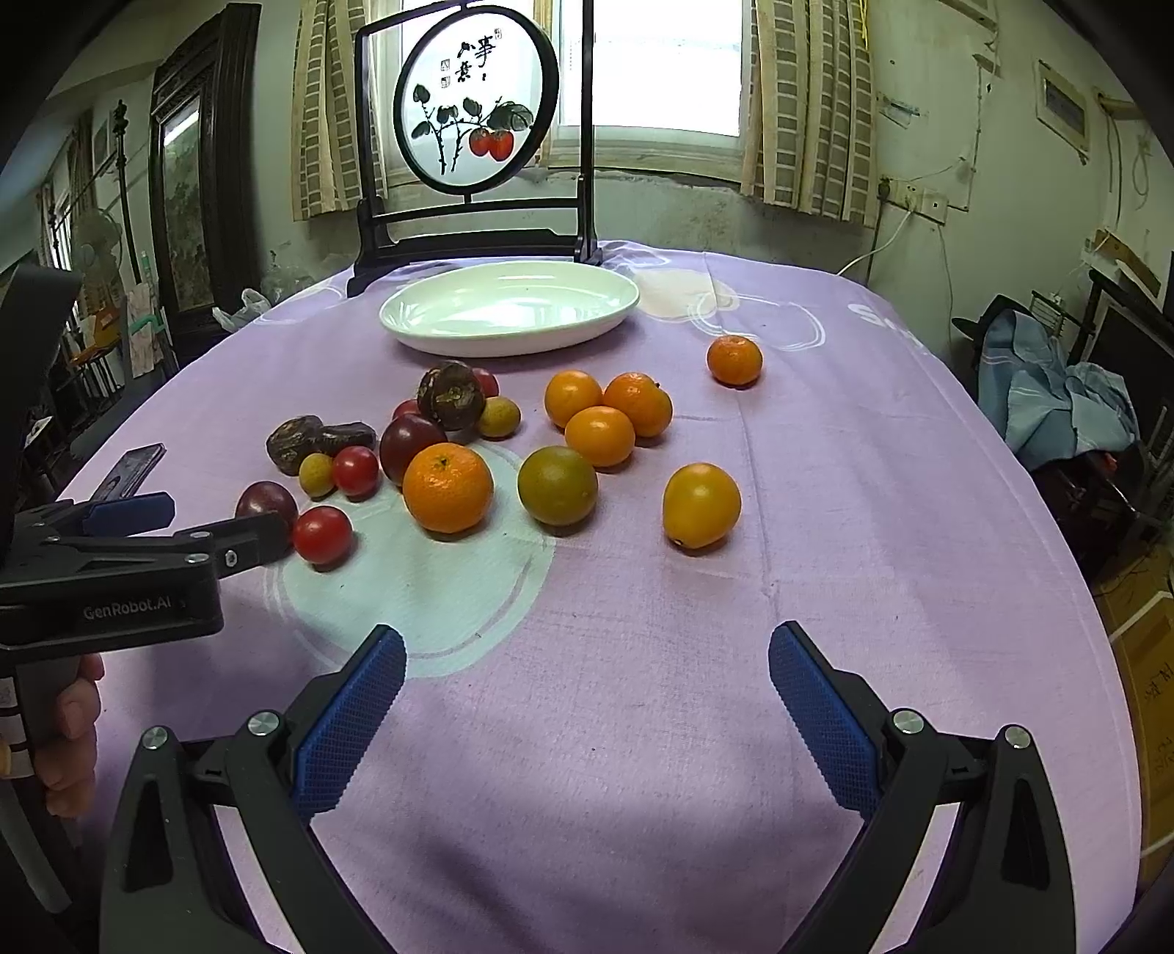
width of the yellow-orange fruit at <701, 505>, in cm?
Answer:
3.7 cm
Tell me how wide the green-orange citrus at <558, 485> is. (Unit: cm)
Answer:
3.8 cm
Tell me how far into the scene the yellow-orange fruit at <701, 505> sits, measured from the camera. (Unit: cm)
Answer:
19.8 cm
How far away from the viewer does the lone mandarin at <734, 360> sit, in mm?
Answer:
319 mm
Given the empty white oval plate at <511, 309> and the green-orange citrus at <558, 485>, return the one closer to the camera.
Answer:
The green-orange citrus
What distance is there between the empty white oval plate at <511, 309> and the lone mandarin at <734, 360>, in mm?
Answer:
247 mm
